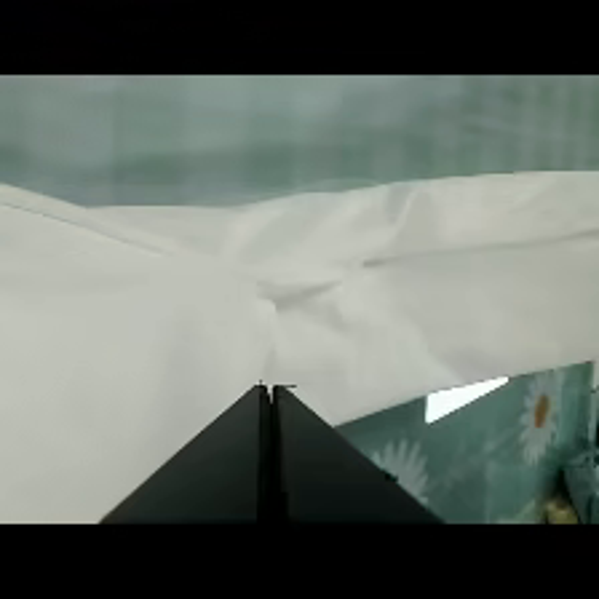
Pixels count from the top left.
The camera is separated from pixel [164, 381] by 31 centimetres.
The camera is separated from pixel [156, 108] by 29 centimetres.
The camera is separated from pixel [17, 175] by 24 centimetres.
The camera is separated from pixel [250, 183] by 34 centimetres.
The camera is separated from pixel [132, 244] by 29 centimetres.
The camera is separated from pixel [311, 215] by 38 centimetres.
